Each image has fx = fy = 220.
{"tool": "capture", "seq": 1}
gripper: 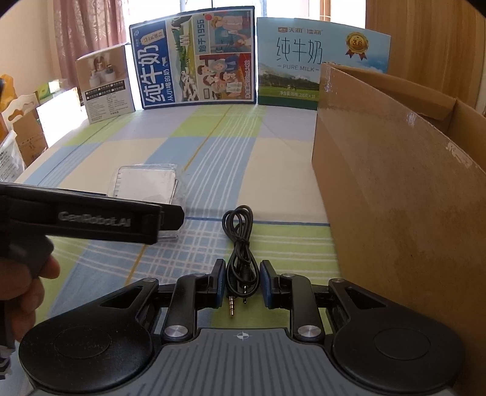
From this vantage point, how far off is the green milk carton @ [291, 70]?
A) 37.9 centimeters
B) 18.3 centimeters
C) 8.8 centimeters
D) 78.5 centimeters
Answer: A
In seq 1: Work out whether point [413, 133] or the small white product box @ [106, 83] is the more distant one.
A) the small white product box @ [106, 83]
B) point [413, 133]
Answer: A
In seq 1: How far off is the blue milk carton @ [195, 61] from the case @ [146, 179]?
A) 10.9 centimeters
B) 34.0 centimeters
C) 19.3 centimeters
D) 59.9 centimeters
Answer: B
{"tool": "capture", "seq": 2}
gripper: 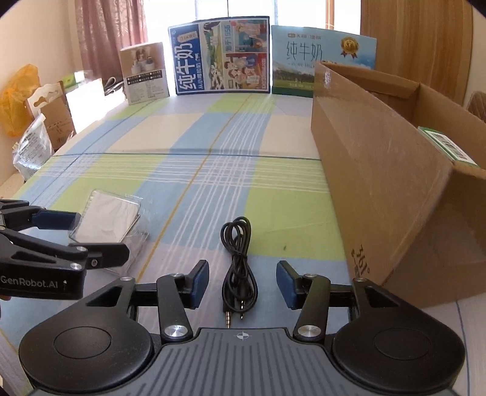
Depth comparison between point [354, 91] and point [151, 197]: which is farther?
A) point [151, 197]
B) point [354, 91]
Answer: A
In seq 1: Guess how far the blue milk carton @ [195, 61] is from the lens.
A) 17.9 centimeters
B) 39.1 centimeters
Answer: B
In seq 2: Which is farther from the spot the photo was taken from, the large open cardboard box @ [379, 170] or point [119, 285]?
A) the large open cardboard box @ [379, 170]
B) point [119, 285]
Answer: A
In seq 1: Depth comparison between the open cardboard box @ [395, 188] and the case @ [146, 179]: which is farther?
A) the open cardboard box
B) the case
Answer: B
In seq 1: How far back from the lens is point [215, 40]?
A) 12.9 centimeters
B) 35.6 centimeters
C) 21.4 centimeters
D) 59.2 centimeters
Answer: B
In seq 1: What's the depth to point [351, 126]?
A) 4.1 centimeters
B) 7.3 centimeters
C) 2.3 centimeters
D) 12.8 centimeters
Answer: D
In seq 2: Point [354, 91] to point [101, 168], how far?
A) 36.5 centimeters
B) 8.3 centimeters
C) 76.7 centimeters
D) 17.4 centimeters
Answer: A
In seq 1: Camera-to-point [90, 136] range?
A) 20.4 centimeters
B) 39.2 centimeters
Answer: B
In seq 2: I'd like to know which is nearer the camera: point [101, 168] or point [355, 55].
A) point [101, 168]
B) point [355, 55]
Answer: A
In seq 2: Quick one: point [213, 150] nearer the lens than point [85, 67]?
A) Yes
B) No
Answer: A
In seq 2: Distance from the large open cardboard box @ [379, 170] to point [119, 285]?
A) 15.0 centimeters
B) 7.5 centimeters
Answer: A
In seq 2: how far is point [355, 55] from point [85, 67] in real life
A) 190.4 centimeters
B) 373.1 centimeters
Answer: A
